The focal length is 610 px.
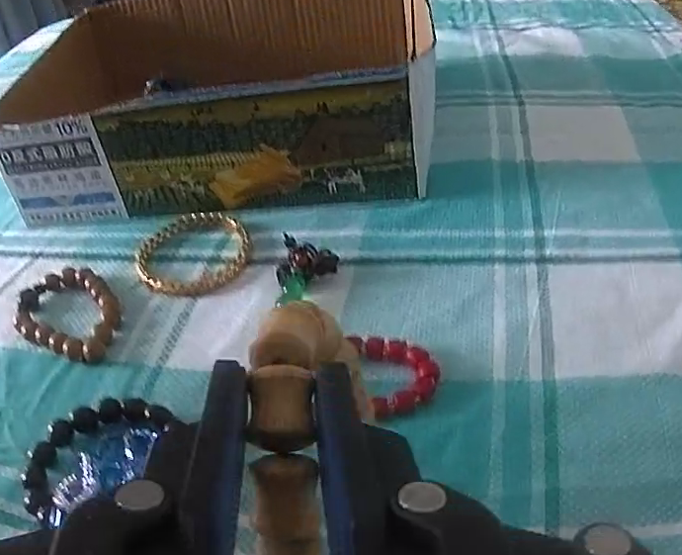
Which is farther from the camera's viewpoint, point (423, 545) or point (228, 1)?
point (228, 1)

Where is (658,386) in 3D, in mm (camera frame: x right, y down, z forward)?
(139, 50, 237)

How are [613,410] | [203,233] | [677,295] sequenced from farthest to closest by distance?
[203,233]
[677,295]
[613,410]

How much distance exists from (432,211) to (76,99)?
0.32m

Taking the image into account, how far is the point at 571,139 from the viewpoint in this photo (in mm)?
390

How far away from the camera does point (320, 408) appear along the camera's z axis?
4.19 inches

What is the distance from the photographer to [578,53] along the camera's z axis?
0.50 metres

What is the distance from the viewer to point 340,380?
0.373 feet

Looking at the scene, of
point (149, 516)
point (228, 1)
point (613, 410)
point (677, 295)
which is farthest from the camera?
point (228, 1)

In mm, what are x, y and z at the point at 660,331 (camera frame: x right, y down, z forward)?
(151, 28, 259)

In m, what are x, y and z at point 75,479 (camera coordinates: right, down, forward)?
(-0.106, 0.085, 0.222)

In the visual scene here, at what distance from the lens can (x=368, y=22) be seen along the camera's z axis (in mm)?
474

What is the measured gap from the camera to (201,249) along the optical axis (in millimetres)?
348

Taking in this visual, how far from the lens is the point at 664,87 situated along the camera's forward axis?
16.97 inches

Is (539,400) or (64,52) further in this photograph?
(64,52)

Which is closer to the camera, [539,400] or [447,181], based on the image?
[539,400]

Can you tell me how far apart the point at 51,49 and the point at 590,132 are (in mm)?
425

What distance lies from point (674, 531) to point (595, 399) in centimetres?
6.9

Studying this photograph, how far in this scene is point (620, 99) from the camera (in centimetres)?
42.6

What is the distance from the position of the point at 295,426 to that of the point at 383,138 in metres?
0.24

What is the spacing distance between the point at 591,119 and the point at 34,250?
40.2 centimetres

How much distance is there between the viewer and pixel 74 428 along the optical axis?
0.25 meters

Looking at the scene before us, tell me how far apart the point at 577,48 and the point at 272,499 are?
1.705 ft
